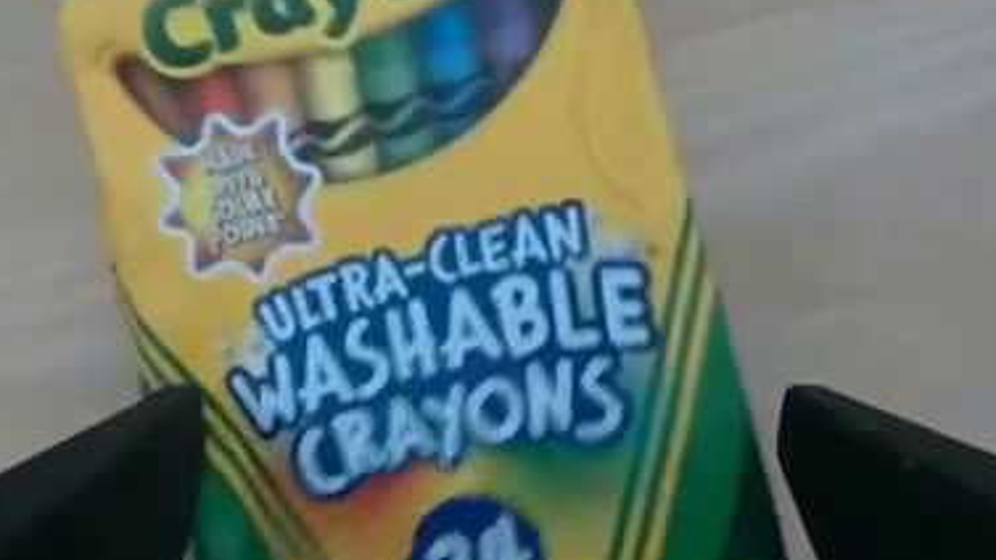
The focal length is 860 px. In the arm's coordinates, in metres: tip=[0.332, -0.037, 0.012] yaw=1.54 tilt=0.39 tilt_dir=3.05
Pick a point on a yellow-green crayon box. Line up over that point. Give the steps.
Yellow-green crayon box: at (387, 249)
Going straight down, the gripper lands at: (498, 429)
Error right in the image ≈ -0.015 m
Error up in the image ≈ 0.023 m
Image right, in the arm's axes = (cos(yaw), sin(yaw)) = (cos(1.54), sin(1.54)) = (0.031, 1.000)
Image up, in the arm's axes = (-sin(yaw), cos(yaw)) = (-1.000, 0.031)
Move = error right × image right + error up × image up = -0.015 × (0.031, 1.000) + 0.023 × (-1.000, 0.031) = (-0.023, -0.014) m
New position = tip + move = (0.332, -0.037) + (-0.023, -0.014) = (0.309, -0.051) m
Length of the move = √((-0.023)² + (-0.014)²) = 0.027 m
Lined up to begin with (within 0.02 m)? 0.027 ≥ 0.02, so no
